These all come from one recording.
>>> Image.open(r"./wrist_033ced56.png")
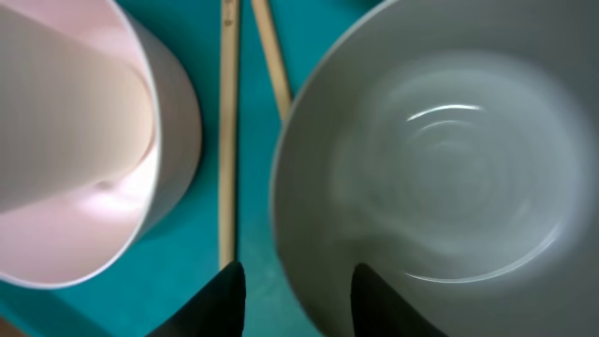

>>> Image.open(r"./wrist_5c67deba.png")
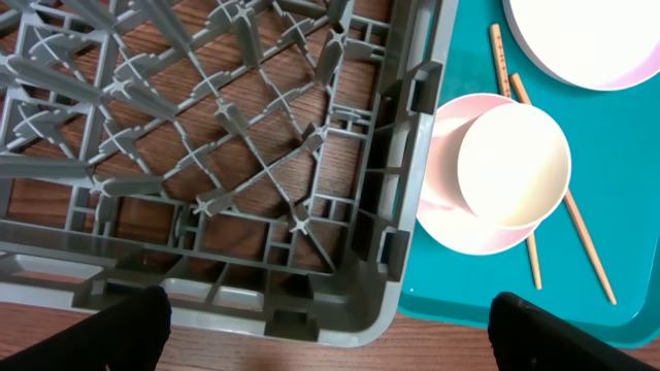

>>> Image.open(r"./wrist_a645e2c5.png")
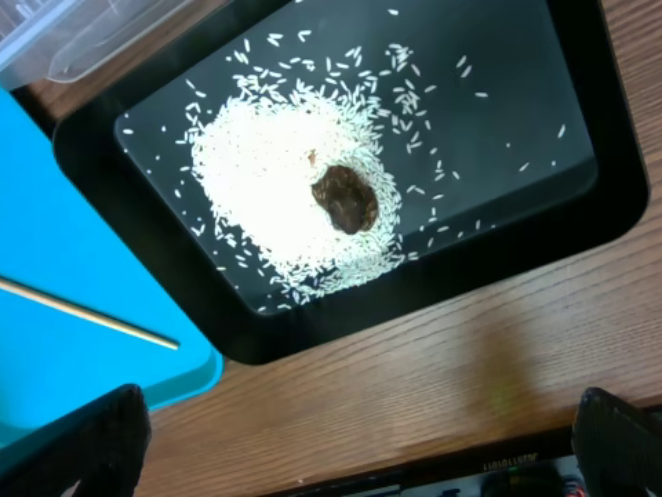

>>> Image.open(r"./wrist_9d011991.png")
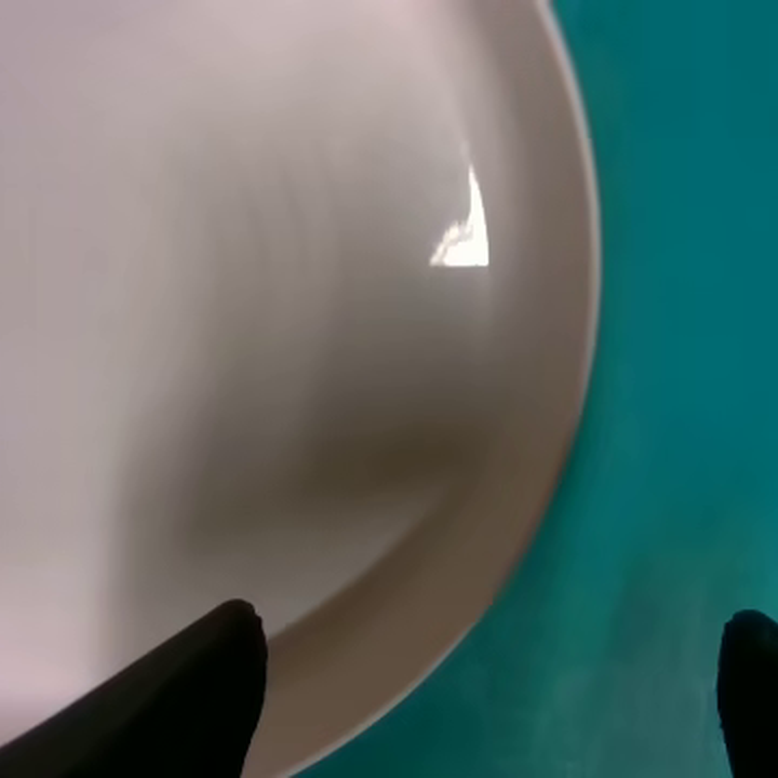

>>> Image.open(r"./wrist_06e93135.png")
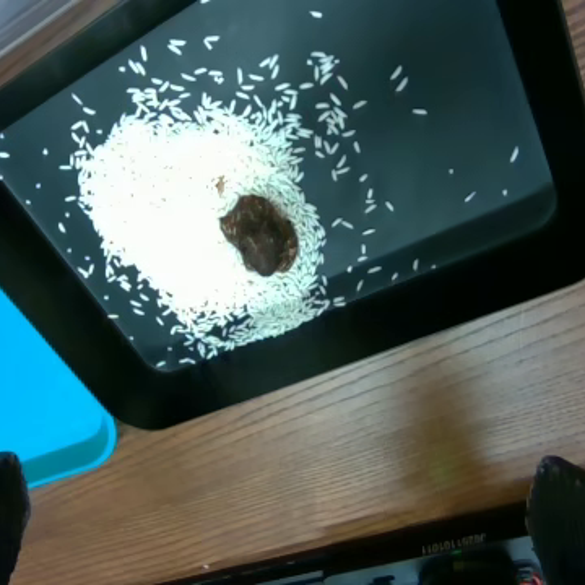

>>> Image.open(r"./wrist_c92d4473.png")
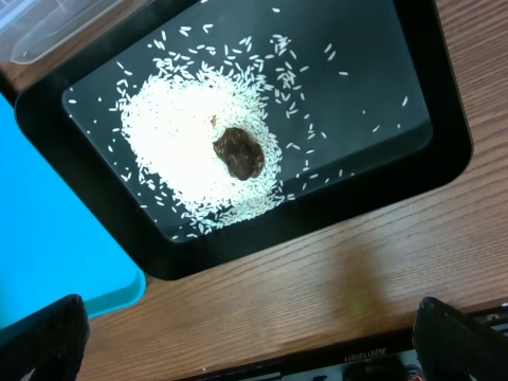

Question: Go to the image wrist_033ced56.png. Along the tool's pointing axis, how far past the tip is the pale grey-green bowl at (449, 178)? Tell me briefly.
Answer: 3.5 cm more.

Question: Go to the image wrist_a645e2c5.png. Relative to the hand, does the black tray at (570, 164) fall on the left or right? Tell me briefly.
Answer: The answer is right.

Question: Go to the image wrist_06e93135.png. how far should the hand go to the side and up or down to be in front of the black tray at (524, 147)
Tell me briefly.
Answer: Shift it 11.2 cm to the right and 3.1 cm up.

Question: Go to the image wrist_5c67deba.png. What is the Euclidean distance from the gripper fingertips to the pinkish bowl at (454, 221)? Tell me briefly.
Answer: 18.5 cm in a straight line.

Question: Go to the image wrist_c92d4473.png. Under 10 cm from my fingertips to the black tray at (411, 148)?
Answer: No

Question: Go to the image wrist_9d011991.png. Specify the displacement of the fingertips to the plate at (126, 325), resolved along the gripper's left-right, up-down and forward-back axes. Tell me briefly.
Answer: You'd move 6.4 cm to the left, 2.9 cm up and 4.4 cm forward.

